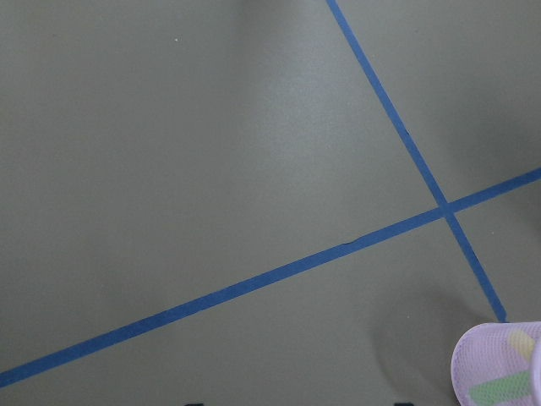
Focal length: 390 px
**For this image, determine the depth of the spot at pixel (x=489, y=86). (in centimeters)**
Its depth is about 40.6 cm.

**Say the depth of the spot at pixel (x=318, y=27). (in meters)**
About 0.407 m from the camera.

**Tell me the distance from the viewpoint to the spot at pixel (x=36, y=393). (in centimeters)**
Roughly 28.0 cm.

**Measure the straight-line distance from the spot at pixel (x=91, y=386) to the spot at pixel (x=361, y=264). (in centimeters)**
22.9 cm

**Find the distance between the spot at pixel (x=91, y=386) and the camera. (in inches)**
Depth: 11.2 in.

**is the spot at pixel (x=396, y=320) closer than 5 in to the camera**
No.

